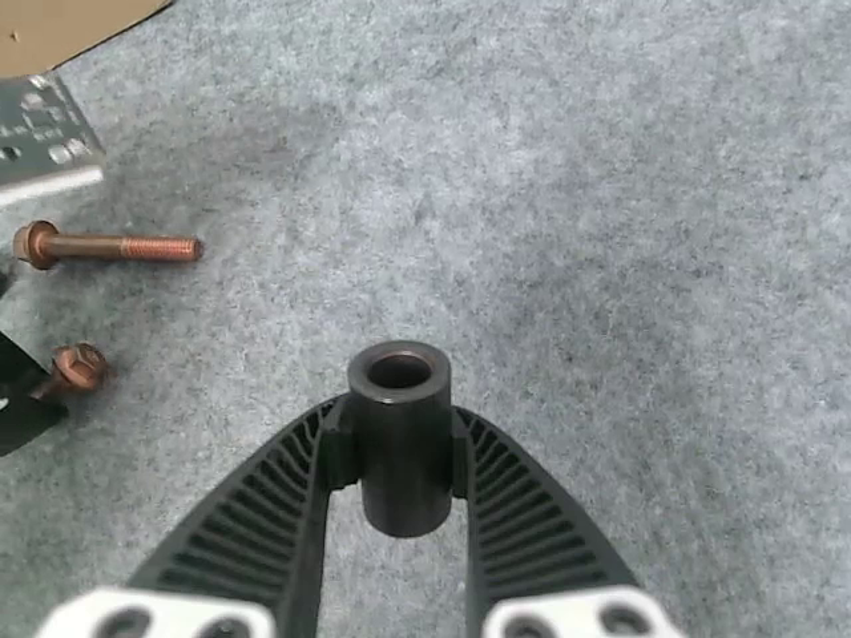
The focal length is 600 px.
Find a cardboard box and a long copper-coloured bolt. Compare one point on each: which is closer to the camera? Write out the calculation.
Cardboard box: at (43, 32), depth ≈ 26.9 cm
Long copper-coloured bolt: at (81, 366), depth ≈ 23.0 cm
Compare the depths: 23.0 < 26.9
Closer: long copper-coloured bolt
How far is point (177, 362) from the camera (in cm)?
24.1
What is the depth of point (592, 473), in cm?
21.1
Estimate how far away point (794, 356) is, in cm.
21.3
